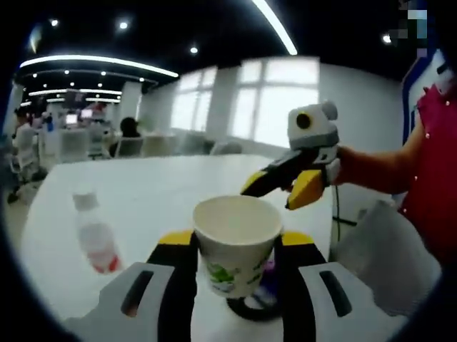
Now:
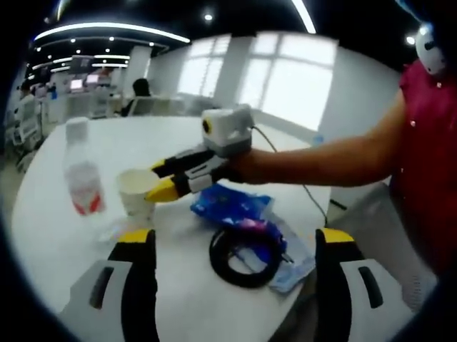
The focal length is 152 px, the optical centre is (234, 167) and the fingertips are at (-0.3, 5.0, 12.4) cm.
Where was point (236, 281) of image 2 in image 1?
[252, 317]
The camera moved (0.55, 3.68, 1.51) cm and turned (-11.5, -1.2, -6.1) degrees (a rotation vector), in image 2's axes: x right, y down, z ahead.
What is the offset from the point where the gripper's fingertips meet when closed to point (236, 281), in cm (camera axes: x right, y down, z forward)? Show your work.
Match in image 1: (252, 317)
Lens distortion: too large to triangulate
Depth ≈ 16.2 cm
Right of the camera ≈ 0.3 cm
Down from the camera ≈ 15.3 cm
Offset = (right, down, depth) − fingertips = (0.3, 15.3, 16.2) − (-0.3, 5.0, 12.4) = (0.6, 10.3, 3.8) cm
Between the fingers? no
